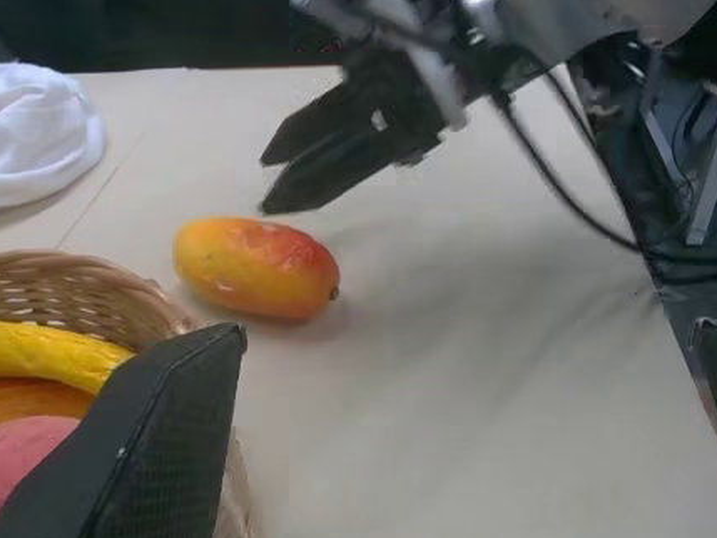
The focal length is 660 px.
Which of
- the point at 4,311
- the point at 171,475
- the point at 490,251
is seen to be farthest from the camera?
the point at 490,251

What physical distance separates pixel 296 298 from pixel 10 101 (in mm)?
315

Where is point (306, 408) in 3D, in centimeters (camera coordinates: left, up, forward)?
(2.5, -6.8, 32.0)

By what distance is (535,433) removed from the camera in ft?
0.990

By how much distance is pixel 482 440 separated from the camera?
0.300 metres

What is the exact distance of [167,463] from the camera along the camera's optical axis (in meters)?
0.071

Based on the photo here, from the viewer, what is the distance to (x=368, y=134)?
0.330 meters

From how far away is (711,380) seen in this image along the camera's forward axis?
0.094 m

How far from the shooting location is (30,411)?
260 millimetres

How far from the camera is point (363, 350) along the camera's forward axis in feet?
1.140

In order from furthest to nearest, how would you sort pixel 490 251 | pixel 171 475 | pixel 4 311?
pixel 490 251 → pixel 4 311 → pixel 171 475

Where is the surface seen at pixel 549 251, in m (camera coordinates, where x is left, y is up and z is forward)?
(-0.118, 0.011, 0.405)

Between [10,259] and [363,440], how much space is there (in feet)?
0.561

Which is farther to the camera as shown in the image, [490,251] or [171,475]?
[490,251]

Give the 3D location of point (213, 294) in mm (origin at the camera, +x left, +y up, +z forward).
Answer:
(81, -15, 373)

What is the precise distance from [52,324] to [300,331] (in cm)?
12.2

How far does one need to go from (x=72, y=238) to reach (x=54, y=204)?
54 millimetres

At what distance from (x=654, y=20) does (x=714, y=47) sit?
0.109 feet

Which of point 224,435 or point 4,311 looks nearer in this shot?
point 224,435

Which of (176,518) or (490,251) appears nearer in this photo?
(176,518)

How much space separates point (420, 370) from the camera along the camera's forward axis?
0.336m

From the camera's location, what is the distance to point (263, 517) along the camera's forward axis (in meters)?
0.275

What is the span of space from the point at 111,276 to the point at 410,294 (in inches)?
6.56
